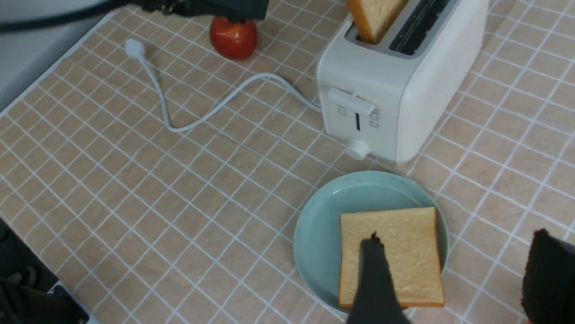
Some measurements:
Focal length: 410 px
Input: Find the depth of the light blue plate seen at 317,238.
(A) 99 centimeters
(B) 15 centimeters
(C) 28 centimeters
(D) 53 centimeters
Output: (D)
